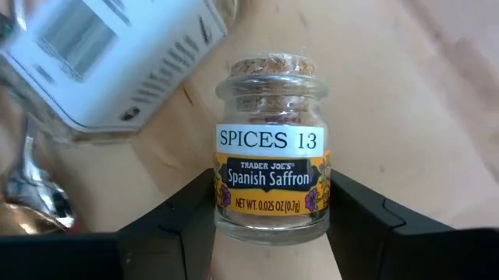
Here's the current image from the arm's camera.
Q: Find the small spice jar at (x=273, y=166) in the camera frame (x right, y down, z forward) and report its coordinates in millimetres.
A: (7, 8, 75)
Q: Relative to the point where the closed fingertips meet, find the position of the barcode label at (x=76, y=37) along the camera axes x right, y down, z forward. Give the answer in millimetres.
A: (-68, -52, -25)
